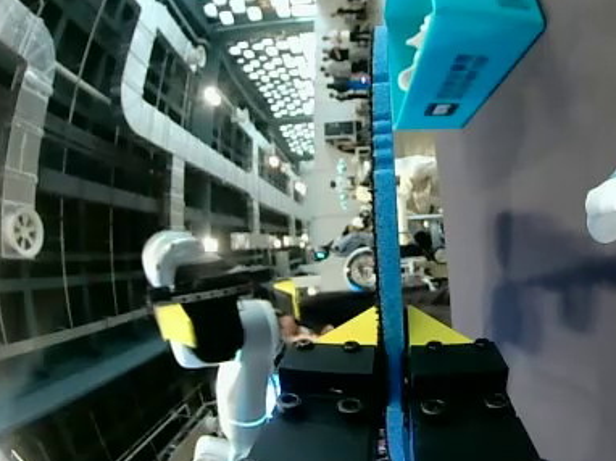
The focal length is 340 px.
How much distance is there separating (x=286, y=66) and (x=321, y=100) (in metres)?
1.24

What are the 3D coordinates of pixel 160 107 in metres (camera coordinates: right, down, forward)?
(-3.320, -2.449, 6.522)

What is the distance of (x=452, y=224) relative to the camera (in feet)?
2.48

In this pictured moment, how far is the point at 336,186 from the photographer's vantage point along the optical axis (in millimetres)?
7722

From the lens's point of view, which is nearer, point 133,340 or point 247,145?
point 133,340

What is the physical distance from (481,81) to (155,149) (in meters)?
7.18

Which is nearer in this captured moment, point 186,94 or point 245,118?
point 186,94

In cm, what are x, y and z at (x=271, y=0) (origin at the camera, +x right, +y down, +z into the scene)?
(-112.0, -501.5, 637.0)

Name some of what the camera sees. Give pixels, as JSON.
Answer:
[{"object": "insole", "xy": [387, 192]}]

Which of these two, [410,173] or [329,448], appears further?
[410,173]

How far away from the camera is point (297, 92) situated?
7804 mm

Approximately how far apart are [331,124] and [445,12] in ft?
25.25

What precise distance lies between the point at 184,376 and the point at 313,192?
545.9cm

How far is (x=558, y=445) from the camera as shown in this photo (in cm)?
29.7

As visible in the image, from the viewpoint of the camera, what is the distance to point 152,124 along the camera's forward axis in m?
6.18

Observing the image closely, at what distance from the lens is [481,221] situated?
0.57 metres

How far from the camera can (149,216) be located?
6590mm

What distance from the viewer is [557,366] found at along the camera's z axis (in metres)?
0.32
